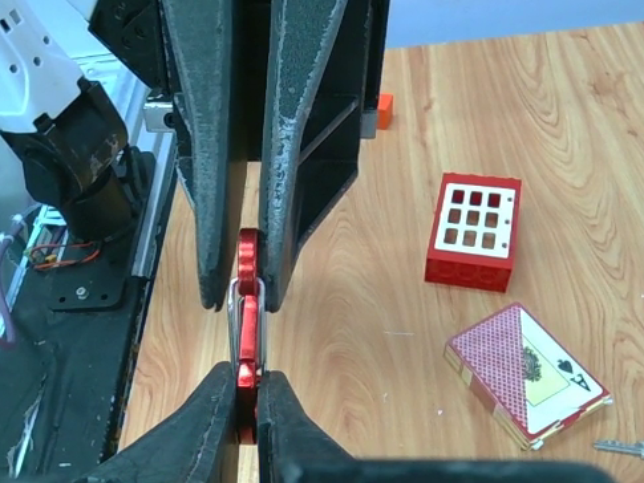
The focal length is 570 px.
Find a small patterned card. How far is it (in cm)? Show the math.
Pixel: (530, 382)
Edges: (476, 325), (571, 424)
Size in the image = √((571 − 476)² + (424 − 325)²) = 137 px
Actual size ≈ 9.0 cm
Depth = focal length × actual size / size in the image = 570 × 9.0 / 137 = 37.4 cm
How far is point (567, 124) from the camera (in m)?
0.544
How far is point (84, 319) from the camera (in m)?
0.500
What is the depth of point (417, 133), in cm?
57.0
